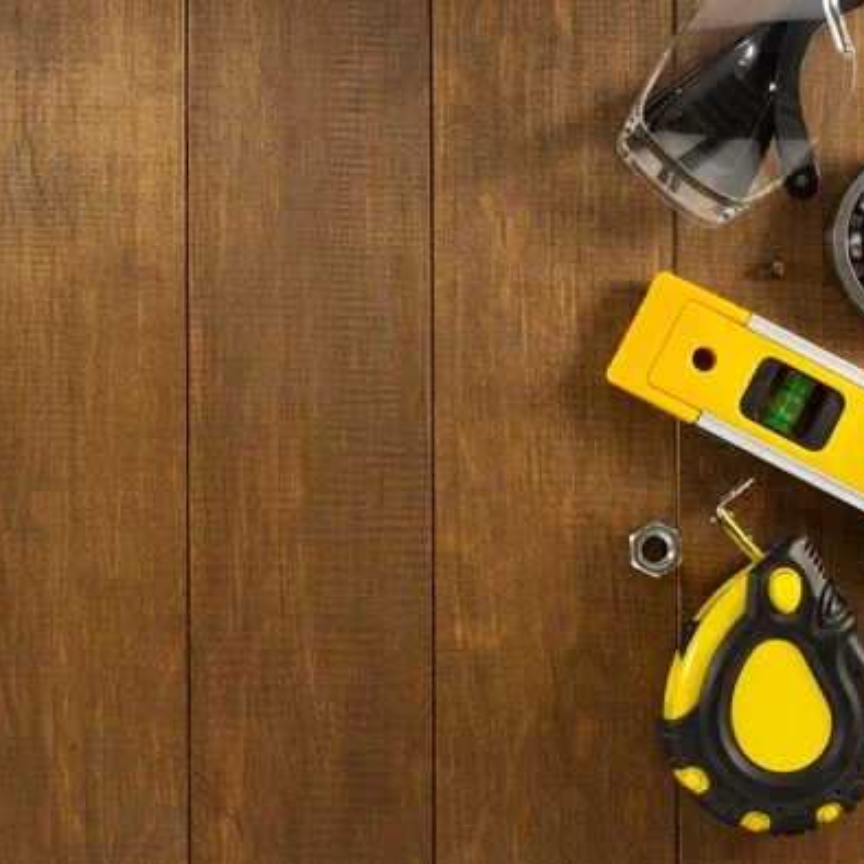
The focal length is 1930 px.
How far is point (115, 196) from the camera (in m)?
0.683
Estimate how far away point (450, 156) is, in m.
0.687
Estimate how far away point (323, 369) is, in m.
0.686
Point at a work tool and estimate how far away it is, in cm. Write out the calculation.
Position in the image: (779, 698)
Endpoints: (735, 492), (801, 830)
Span in pixels = sqrt((801 - 735)^2 + (830 - 492)^2) = 344 px
Actual span: about 11.8 cm
Depth = focal length * actual span / span in pixels = 1930 * 11.8 / 344 = 66.2 cm
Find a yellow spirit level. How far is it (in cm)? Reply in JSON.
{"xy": [823, 424], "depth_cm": 67.1}
